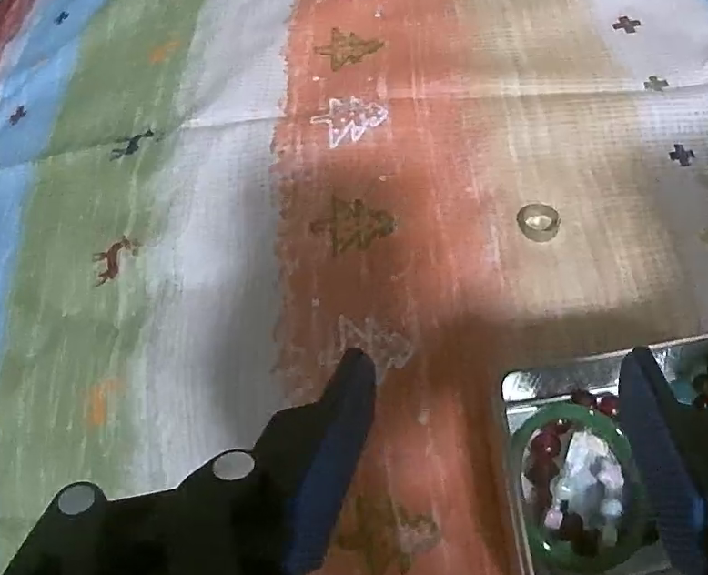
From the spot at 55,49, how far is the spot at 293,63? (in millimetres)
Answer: 228 millimetres
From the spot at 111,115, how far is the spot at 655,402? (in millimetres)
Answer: 362 millimetres
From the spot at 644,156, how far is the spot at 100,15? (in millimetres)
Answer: 428 millimetres
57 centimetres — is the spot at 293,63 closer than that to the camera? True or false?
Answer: True
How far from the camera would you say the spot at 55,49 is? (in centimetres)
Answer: 38.9 centimetres
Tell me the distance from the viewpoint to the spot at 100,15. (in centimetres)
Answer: 39.6 centimetres
